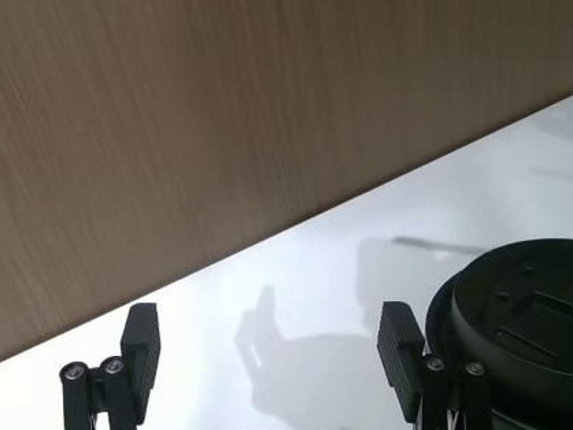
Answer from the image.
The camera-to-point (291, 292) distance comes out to 37 cm.
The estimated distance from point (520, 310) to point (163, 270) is 28 cm.
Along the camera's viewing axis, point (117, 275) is 38 cm out.
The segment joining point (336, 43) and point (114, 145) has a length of 18 cm.
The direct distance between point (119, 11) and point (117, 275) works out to 18 cm.
